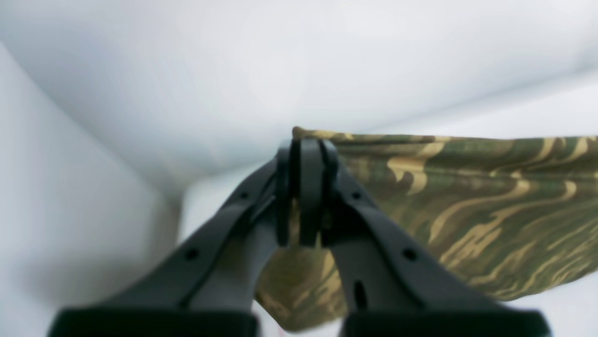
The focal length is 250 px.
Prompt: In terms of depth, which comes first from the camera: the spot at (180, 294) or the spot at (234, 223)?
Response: the spot at (180, 294)

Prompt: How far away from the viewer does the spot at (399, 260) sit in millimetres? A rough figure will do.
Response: 61 mm

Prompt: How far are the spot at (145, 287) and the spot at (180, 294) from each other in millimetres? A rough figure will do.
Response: 8 mm

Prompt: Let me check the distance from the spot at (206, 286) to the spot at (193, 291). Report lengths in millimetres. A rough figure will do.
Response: 4 mm

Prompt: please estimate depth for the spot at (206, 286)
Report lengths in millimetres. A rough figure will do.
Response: 57 mm

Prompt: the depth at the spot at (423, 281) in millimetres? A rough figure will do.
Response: 57 mm

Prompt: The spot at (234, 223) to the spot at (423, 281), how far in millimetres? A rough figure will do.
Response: 50 mm

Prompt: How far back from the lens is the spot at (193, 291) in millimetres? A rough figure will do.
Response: 53 mm

